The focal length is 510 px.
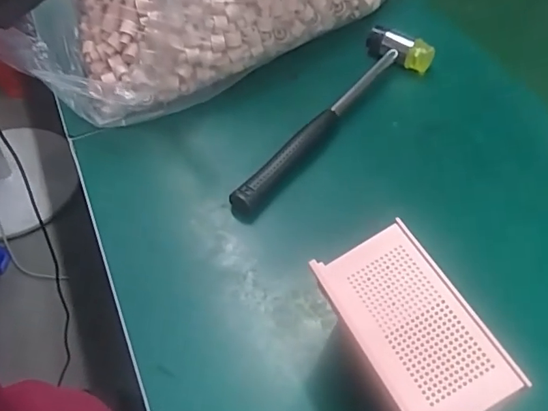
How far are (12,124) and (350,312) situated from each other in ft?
4.87

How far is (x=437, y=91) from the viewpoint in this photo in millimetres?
500

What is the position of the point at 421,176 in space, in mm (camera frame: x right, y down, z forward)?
(138, -27, 472)

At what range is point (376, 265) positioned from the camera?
26.8 centimetres

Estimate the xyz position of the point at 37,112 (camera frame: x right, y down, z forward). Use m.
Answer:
(-0.692, -0.272, 1.480)

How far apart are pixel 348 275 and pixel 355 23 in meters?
0.39

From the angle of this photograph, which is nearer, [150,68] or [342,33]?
[150,68]

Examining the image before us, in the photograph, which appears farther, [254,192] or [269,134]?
[269,134]

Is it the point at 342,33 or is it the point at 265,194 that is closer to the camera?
the point at 265,194

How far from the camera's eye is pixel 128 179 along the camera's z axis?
1.610 ft

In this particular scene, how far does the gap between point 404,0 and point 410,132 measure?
20.4 centimetres

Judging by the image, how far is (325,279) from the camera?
271 mm

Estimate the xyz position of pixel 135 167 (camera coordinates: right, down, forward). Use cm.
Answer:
(-13.4, -3.7, 48.9)

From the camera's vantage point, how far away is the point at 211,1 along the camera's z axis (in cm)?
45.6

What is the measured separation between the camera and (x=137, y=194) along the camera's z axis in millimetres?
495

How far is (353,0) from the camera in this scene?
541 millimetres

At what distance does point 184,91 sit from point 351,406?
0.34 m

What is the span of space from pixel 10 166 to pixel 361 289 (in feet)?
4.39

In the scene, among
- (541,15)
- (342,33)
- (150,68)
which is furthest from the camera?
(541,15)

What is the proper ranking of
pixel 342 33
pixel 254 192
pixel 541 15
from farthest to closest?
pixel 541 15, pixel 342 33, pixel 254 192

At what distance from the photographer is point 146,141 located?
48.6cm

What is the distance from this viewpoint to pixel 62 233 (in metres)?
1.30

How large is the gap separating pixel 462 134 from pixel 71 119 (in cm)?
36.9
